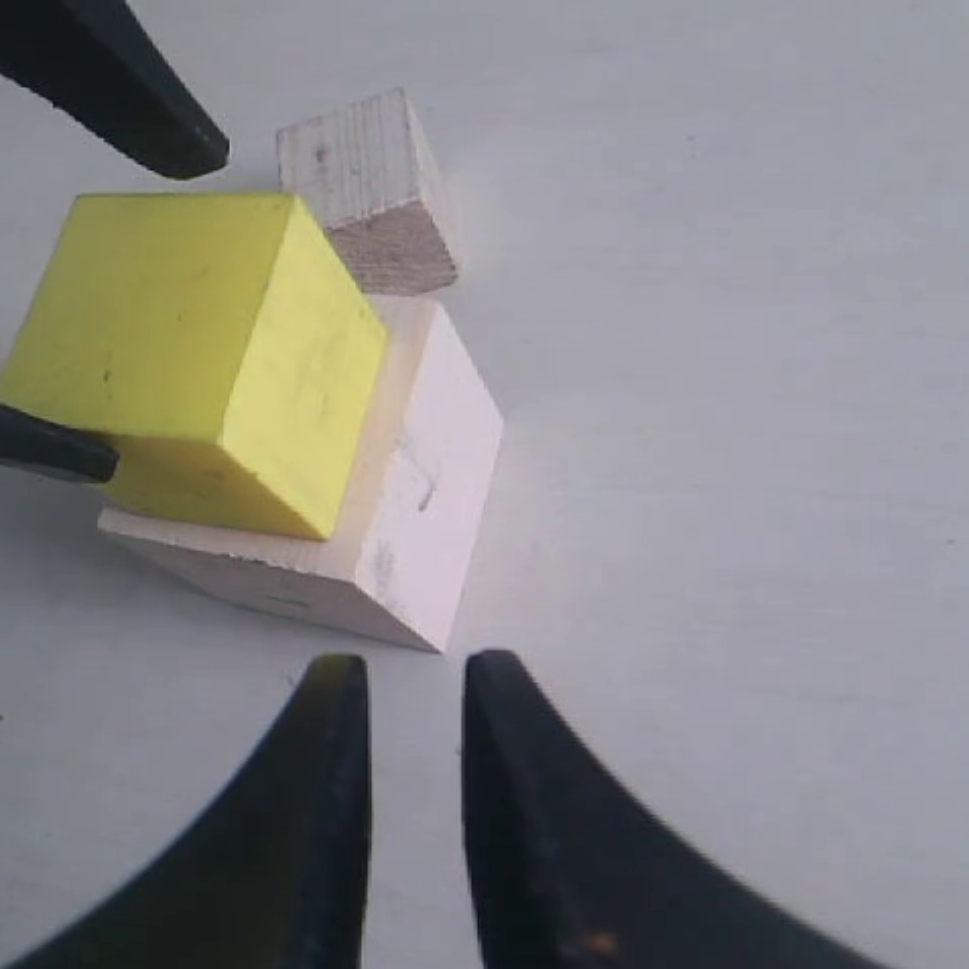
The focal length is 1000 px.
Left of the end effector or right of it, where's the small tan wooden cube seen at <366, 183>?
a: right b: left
b: left
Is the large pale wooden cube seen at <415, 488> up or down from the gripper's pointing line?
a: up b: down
b: down
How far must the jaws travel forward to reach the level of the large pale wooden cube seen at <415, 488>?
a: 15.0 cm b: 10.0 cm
a: 15.0 cm
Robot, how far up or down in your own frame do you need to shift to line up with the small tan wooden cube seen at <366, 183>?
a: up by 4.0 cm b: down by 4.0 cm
a: up by 4.0 cm
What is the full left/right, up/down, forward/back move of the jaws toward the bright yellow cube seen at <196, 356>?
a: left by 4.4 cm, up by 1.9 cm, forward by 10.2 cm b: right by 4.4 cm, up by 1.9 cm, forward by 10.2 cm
a: left by 4.4 cm, up by 1.9 cm, forward by 10.2 cm
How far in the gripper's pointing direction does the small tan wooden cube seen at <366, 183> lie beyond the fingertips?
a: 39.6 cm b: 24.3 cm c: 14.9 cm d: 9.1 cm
b: 24.3 cm
